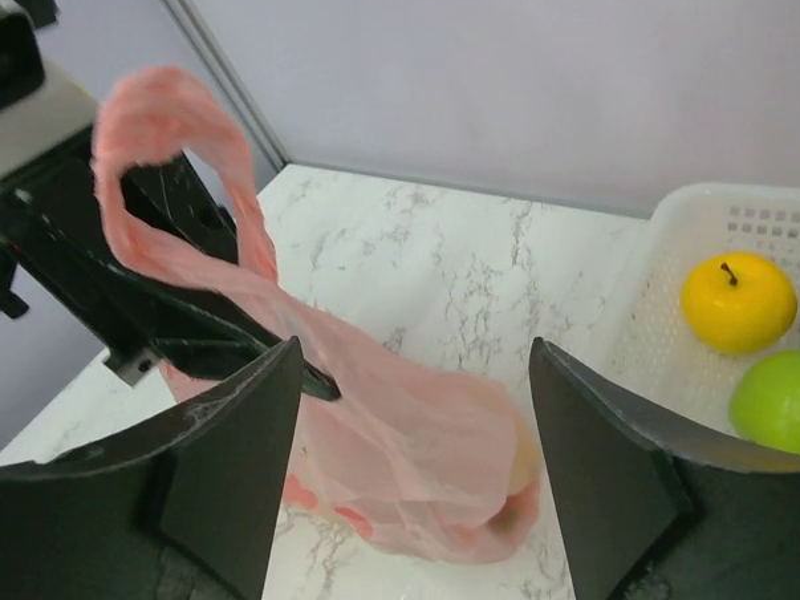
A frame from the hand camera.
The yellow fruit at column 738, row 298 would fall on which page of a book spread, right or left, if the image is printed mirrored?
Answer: Left.
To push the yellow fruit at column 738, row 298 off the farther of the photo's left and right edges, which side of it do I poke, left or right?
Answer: Right.
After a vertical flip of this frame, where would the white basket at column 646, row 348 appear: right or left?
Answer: Right.
